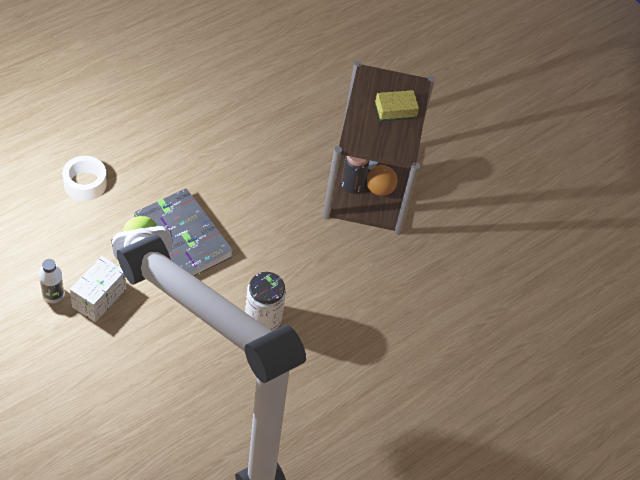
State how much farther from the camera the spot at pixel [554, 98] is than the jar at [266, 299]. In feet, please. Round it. 2 ft
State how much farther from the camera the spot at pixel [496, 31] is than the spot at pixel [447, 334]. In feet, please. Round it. 2 ft
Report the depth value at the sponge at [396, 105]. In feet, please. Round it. 9 ft
